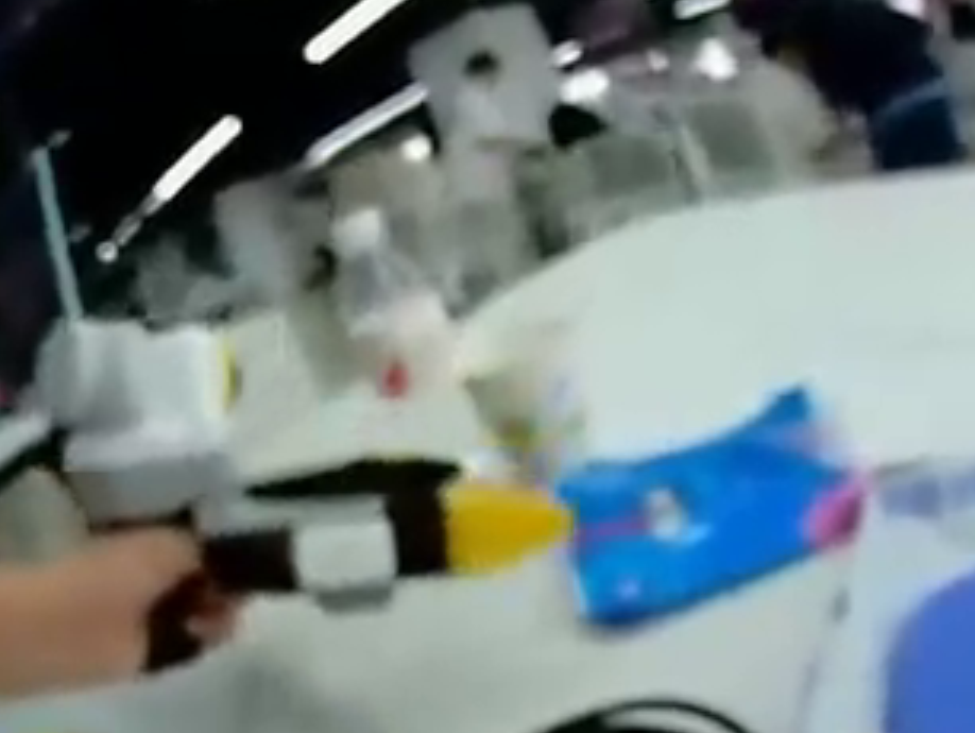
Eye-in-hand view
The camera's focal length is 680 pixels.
### If the blue pouch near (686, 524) and the cup were packed in a box in reverse order from how the photo shows them, which side would the cup be on, left or right?
right

### Starting at the camera, which would the arm touch after the shorter straight move, the bottle near (396, 317) or the blue pouch?
the blue pouch

### After a horizontal flip of the picture, which one should I tell a viewer is the leftmost, the cup or the blue pouch?
the blue pouch

### Is `depth(the blue pouch) - depth(the bottle near (396, 317))` negative or positive?
negative

